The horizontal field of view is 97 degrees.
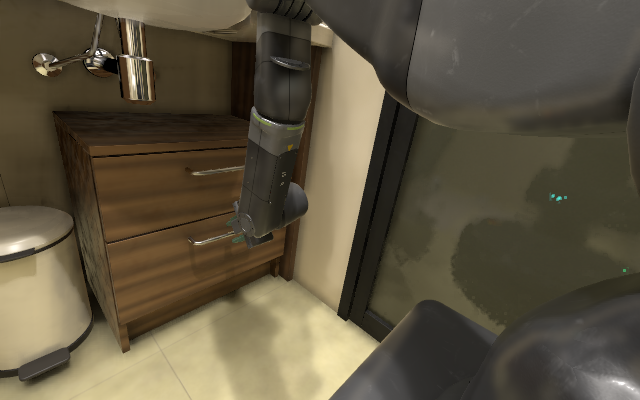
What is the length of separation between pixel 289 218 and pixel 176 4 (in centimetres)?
37.6

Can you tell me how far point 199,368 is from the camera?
2.242 feet

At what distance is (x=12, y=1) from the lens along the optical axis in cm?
59.7

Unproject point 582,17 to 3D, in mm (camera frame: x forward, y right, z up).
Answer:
(78, 73, 51)

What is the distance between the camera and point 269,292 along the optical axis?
95.6cm

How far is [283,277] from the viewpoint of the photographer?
3.374 feet

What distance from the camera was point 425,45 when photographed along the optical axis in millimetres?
122

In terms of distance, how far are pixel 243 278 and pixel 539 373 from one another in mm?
953

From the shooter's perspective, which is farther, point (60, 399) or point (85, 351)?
point (85, 351)

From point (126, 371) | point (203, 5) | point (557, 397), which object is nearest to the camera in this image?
point (557, 397)

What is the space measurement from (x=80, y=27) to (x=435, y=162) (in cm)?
90.3

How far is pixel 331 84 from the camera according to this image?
75.2 centimetres

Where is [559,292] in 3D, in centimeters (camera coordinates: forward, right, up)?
(52.1, 44.2, -17.1)

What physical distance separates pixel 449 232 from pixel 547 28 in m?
0.606

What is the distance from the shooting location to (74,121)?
2.050ft

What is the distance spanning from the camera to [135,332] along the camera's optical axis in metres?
0.727

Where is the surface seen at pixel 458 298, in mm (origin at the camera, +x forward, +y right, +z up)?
(651, 319, -227)

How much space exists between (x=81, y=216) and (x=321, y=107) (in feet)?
2.222

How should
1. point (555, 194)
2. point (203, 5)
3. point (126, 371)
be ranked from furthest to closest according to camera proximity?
point (126, 371) > point (555, 194) > point (203, 5)

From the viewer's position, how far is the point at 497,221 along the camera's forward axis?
1.858 ft

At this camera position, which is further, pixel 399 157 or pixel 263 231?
pixel 399 157

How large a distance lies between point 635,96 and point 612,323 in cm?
5.7

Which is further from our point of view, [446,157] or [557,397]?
[446,157]
